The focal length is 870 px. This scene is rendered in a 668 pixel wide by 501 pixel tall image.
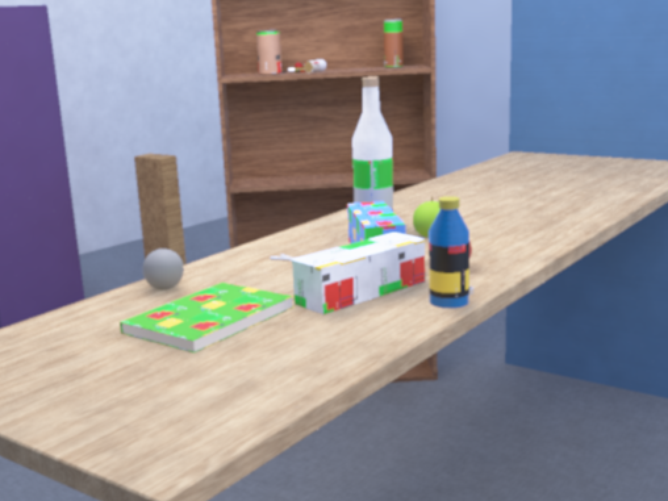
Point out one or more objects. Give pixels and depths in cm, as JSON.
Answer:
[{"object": "ball", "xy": [163, 268], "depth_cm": 138.7}, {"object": "bottle", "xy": [372, 151], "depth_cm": 166.4}, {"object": "box", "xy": [358, 272], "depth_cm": 130.5}, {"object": "book", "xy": [207, 316], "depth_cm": 123.3}]

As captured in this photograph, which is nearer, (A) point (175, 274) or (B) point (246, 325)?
(B) point (246, 325)

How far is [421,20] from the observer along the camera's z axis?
2568 mm

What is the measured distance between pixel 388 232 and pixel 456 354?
1.500 m

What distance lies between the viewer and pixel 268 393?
1013mm

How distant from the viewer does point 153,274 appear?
4.555ft

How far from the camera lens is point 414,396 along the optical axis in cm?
259.4

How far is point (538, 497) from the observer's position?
2034 mm

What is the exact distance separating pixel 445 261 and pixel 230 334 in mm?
325

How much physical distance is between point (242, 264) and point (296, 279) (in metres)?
0.265

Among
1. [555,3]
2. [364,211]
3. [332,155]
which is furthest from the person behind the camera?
[332,155]

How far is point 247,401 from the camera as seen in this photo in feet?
3.263

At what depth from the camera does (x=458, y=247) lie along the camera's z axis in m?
1.257

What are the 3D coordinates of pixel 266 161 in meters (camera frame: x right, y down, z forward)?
(-0.206, -0.271, 2.651)

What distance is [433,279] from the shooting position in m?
1.283

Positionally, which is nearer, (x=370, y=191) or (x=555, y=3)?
(x=370, y=191)

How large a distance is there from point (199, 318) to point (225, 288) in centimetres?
13.9

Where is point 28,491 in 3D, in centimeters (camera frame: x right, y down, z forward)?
(-76.2, 60.0, 214.0)
